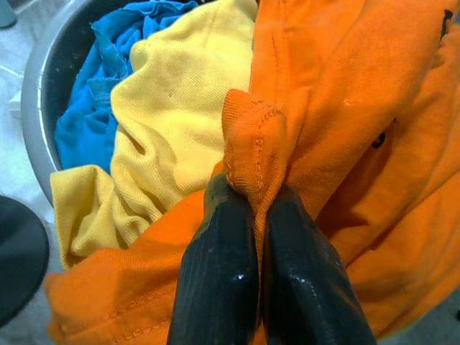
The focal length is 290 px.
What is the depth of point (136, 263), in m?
0.098
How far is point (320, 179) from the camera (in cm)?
9.6
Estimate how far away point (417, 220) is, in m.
0.125
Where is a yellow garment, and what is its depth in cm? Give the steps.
Position in the image: (165, 137)
Endpoints: (111, 104), (213, 168)
Size in the image = √((213 - 111)² + (168 - 104)²) = 120 px
Physical size ≈ 6.6 cm
Distance = focal length × physical size / size in the image = 290 × 6.6 / 120 = 15.9 cm
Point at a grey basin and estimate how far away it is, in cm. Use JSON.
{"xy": [31, 94], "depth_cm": 20.2}
